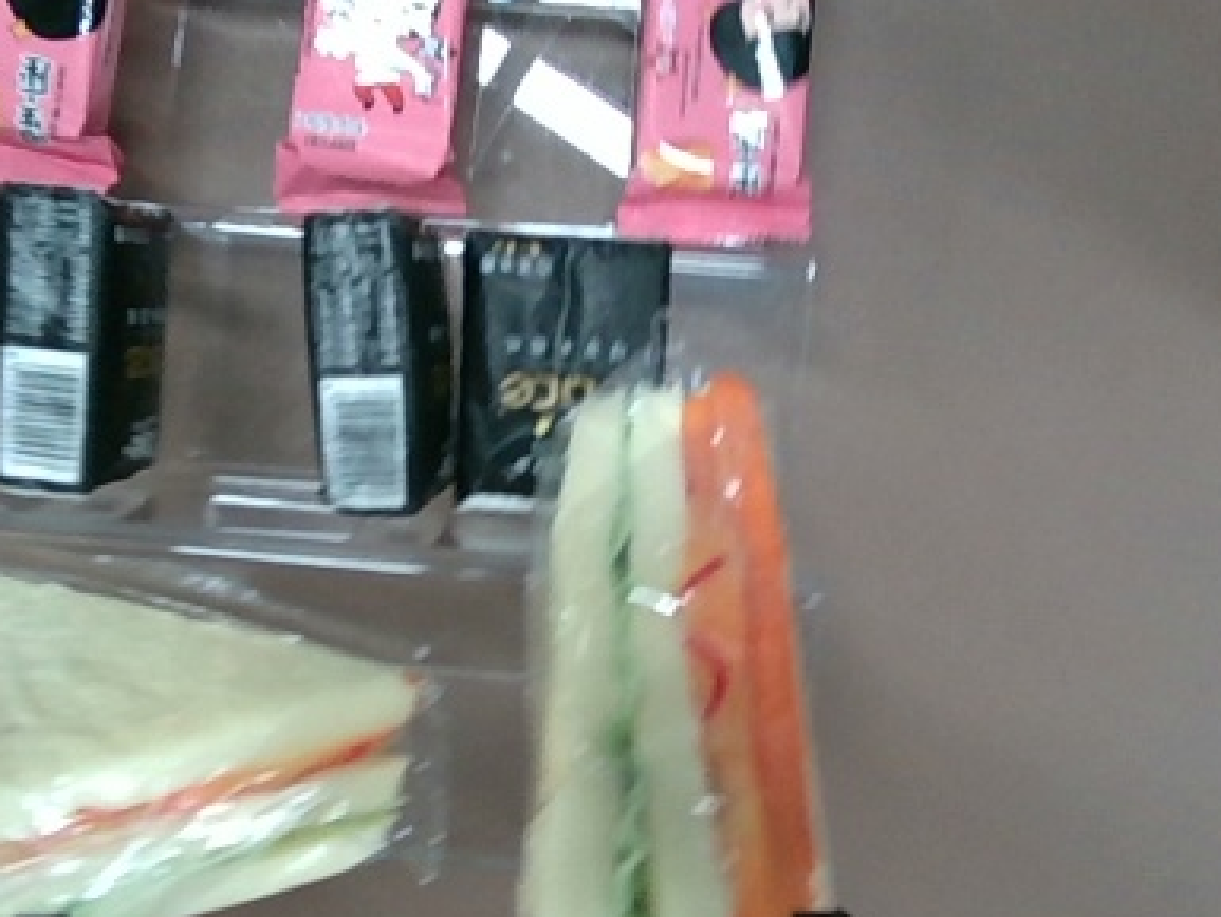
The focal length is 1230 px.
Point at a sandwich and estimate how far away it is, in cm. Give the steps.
Pixel: (673, 855)
Edges: (537, 748), (807, 748)
Span in the image = 807 - 537 = 270 px
Real span ~ 5.0 cm
Depth = focal length * real span / span in the image = 1230 * 5.0 / 270 = 22.8 cm
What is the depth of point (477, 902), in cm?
46.1
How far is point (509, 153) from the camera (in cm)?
42.2
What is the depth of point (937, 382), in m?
0.428
